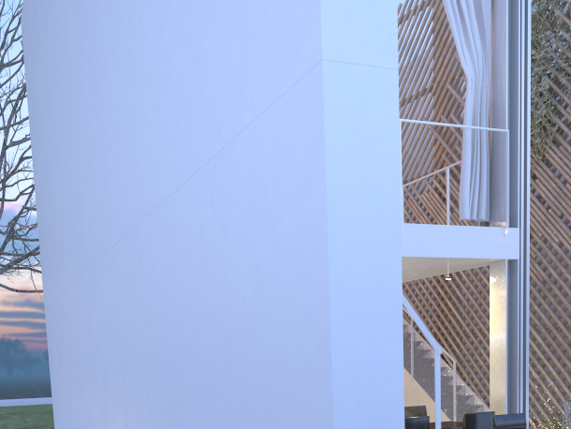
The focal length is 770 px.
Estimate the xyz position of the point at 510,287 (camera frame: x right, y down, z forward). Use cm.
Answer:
(125, 39, 435)

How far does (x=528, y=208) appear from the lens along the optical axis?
439 cm

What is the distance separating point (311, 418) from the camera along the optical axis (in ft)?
6.12

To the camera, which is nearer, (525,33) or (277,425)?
(277,425)

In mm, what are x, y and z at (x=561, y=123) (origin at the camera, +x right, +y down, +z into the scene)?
(2146, -673, 6443)

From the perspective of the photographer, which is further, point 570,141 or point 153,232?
point 570,141

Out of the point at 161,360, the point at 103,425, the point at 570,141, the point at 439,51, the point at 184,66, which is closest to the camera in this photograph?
the point at 184,66

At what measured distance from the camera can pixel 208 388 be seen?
8.94ft

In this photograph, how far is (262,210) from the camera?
223 centimetres

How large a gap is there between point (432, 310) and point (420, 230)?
370 centimetres

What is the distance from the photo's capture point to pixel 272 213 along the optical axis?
7.05ft

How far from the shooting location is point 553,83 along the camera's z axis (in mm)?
6574

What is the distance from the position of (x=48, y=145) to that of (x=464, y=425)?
4938 mm

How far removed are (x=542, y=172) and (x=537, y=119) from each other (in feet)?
1.43

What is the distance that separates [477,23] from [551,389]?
4791mm

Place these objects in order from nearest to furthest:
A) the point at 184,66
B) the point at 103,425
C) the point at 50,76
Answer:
the point at 184,66
the point at 103,425
the point at 50,76

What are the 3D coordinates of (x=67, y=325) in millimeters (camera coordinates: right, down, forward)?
(-1882, 937, 6784)

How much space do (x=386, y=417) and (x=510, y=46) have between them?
3.22 metres

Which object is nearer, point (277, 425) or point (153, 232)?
point (277, 425)

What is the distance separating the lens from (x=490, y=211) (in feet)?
14.6

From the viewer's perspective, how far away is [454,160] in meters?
7.64

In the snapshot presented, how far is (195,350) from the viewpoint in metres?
2.89

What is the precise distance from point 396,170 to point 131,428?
278 centimetres
